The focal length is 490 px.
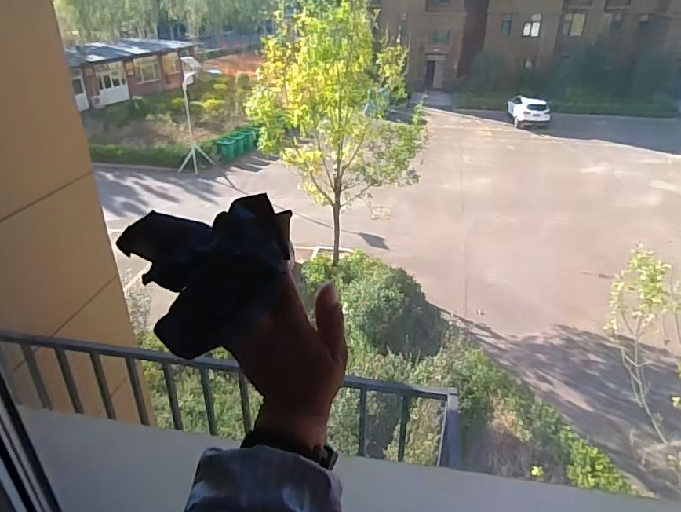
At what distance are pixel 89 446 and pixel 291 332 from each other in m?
0.681

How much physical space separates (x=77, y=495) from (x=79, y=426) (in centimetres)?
11.1

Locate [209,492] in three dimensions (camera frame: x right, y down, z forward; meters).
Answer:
(-0.095, 0.171, 0.359)

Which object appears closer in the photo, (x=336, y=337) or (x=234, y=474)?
(x=234, y=474)

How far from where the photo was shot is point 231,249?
324mm

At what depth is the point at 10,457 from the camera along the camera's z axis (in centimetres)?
59.0

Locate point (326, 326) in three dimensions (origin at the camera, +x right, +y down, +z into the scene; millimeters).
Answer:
(-11, 56, 393)

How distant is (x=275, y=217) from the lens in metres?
0.360

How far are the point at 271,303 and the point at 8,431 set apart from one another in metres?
0.438

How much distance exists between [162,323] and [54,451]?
2.211 ft

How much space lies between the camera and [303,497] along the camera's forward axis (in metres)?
0.358

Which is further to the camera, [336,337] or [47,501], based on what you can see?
[47,501]

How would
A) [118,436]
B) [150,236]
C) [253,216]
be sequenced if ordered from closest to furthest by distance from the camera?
[253,216] → [150,236] → [118,436]

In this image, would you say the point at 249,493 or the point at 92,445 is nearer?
the point at 249,493

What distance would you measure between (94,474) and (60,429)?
0.107 meters

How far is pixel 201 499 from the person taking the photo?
1.173 ft

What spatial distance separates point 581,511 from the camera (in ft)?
2.660

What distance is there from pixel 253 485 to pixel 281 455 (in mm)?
27

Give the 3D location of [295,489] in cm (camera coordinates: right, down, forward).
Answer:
(-3.3, 16.8, 35.7)

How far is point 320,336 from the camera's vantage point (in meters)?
0.390

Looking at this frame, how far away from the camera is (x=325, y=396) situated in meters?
0.398

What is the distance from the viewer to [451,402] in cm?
133.9

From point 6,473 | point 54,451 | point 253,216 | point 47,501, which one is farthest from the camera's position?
point 54,451
